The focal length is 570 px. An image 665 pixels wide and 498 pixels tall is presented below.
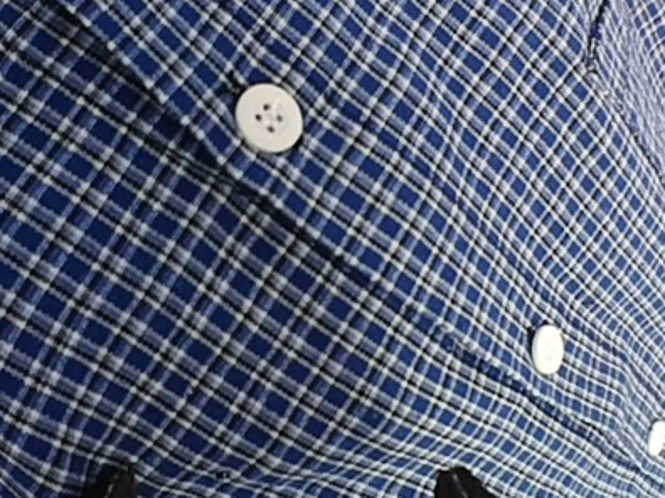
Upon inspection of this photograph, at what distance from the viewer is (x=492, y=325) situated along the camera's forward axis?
0.114 metres

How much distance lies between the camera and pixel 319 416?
9.5 cm

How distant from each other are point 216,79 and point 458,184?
0.167ft

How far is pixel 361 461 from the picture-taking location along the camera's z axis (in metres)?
0.100

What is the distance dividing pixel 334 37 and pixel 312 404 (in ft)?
0.205

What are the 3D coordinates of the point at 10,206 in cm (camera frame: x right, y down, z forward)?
(-4.5, -0.5, 7.0)

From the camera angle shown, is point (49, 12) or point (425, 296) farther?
point (425, 296)

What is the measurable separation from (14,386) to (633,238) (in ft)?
0.483

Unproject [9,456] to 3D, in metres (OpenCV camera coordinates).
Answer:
(-0.048, 0.032, 0.072)

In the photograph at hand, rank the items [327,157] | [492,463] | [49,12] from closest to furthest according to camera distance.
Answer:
[49,12] < [327,157] < [492,463]

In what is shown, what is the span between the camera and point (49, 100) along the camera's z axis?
73mm

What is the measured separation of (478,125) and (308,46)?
0.139ft

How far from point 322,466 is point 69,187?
0.209 ft

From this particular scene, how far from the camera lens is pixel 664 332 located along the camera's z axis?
15.7 cm

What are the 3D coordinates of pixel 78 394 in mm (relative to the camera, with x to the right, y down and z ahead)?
(-37, 22, 76)

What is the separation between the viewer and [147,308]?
0.267 ft

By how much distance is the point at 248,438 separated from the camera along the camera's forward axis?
0.091 meters

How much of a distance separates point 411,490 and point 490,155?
0.070m

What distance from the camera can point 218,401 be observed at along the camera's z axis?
0.288 feet

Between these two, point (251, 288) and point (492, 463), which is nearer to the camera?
point (251, 288)

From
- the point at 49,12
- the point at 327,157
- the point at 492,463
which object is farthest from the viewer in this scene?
the point at 492,463

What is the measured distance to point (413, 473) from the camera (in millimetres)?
107
